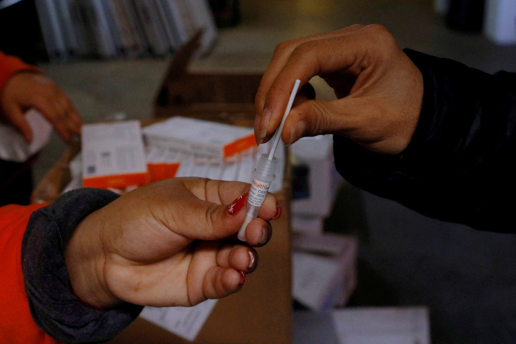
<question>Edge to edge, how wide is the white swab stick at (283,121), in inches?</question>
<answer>0.1 inches.</answer>
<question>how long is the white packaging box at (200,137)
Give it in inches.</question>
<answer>4.7 inches.</answer>
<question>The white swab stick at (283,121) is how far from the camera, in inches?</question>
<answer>15.7 inches.</answer>
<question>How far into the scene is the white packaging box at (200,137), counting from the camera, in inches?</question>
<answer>25.3 inches.</answer>
